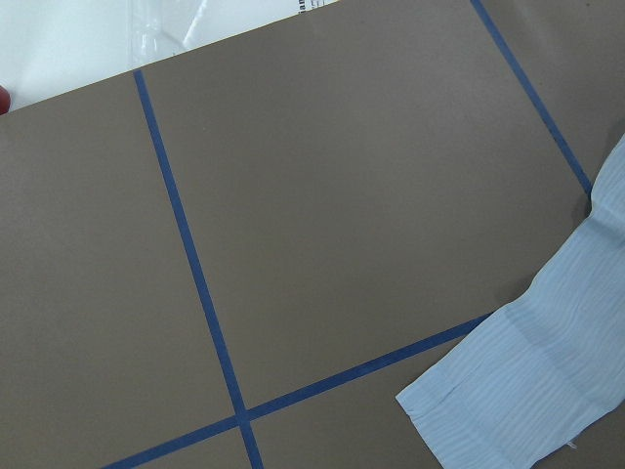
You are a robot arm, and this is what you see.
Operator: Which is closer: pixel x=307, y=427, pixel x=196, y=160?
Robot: pixel x=307, y=427
